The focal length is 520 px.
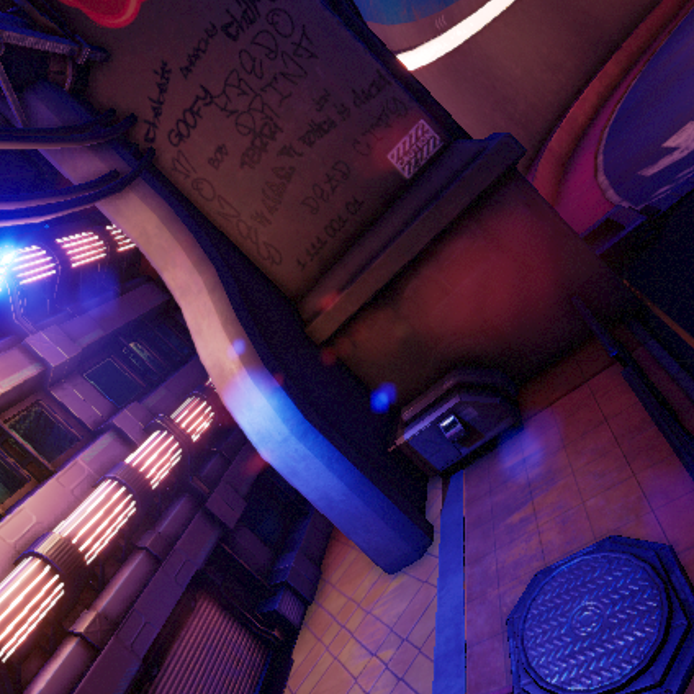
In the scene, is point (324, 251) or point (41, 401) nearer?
point (41, 401)

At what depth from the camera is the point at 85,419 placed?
32.6ft

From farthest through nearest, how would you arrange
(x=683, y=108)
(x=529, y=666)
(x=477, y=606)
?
(x=683, y=108) → (x=477, y=606) → (x=529, y=666)

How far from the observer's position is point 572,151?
27329mm

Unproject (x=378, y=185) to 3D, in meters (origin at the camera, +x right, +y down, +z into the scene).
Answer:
(0.58, -3.17, 10.66)

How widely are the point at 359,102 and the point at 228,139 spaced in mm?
2779

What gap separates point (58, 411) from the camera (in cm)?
973

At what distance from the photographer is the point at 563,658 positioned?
5.33 m

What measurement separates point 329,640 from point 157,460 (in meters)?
4.42

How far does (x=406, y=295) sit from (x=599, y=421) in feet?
14.1

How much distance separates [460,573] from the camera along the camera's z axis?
771 centimetres

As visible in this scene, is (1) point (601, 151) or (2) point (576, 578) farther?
(1) point (601, 151)

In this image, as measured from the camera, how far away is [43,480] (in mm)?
8508

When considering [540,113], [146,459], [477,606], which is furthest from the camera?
[540,113]

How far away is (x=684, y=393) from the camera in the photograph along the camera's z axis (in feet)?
24.1

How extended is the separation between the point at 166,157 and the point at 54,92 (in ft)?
7.69

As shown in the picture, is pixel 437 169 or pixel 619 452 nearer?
pixel 619 452

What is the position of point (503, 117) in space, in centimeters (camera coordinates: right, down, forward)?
(717, -1069, 2585)

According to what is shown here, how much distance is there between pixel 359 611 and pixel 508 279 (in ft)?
21.9

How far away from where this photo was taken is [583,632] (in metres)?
5.41

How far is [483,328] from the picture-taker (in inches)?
427

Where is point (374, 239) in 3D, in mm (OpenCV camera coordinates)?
(498, -2147, 10830)

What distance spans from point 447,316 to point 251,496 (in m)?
6.10
